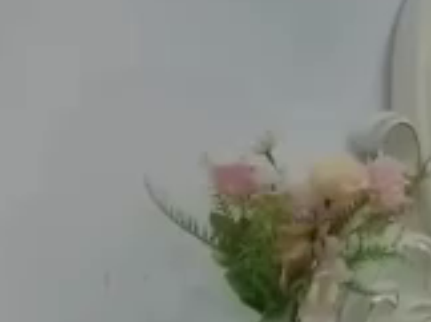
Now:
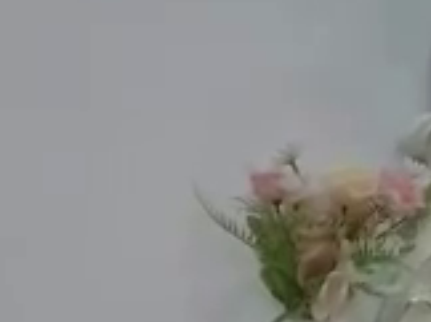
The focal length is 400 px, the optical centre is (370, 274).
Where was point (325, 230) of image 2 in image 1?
[305, 226]
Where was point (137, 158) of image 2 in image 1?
[69, 150]
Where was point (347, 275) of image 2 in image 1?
[336, 274]
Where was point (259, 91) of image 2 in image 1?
[209, 81]
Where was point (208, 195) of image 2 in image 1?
[164, 192]
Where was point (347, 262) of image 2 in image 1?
[335, 260]
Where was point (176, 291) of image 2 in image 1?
[118, 303]
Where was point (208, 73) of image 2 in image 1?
[153, 58]
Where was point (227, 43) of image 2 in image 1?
[174, 28]
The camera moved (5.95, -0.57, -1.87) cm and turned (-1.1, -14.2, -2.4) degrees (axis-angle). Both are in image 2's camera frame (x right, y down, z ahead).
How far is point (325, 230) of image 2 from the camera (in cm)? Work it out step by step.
Same point in image 1: (305, 226)
Lens distortion: small
Without the rotation = (305, 226) rotated by (1.1, 14.2, 2.4) degrees = (407, 218)
Disparity in x = 407 - 325 = 82 px
Pixels from centre = 407 - 370 = 37 px
Depth = (focal length * move right - pixels from centre * move ahead) / disparity = (400 * 5.95 - 37 * (-1.87)) / 82 = (2380 - (-69.19)) / 82 = 2449.19 / 82 = 29.9 cm
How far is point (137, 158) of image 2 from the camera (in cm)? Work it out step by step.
Same point in image 1: (69, 150)
Lens distortion: too large to triangulate
Depth ~ 37.3 cm
